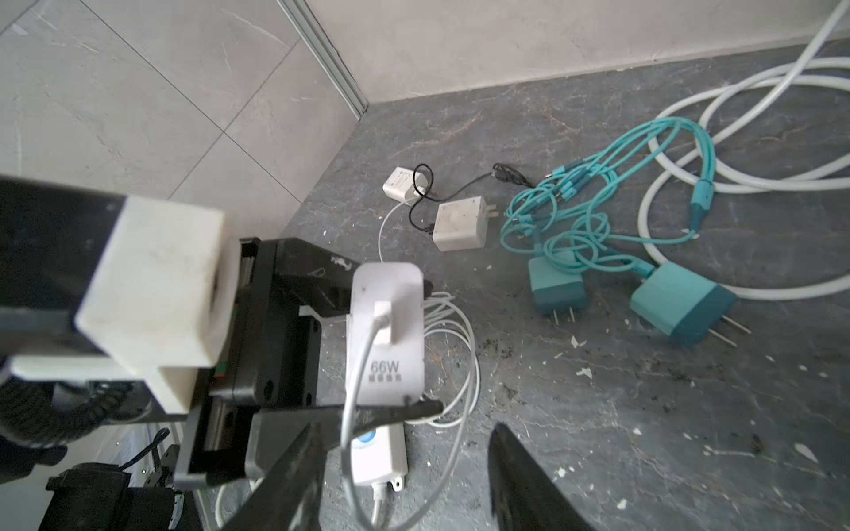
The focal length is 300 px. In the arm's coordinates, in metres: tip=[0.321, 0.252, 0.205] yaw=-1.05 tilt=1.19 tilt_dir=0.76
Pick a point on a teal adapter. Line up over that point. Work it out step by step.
Teal adapter: pixel (680, 301)
Spot straight below the gripper: (528, 477)
Gap right in the image ~ 0.133 m
Gap up in the image ~ 0.090 m
Image right, in the arm's axes = (cos(yaw), sin(yaw)) = (cos(-1.05), sin(-1.05)) = (0.498, -0.867)
Image up, in the arm's axes = (-sin(yaw), cos(yaw)) = (0.867, 0.498)
Move = gap right * image right + gap up * image up = 0.133 * (0.498, -0.867) + 0.090 * (0.867, 0.498) = (0.144, -0.070) m
New position = tip + move = (0.321, 0.252) + (0.144, -0.070) = (0.465, 0.182) m
Distance to move = sqrt(0.144**2 + (-0.070)**2) = 0.160 m
Already lined up (within 0.02 m)? 0.160 >= 0.02, so no
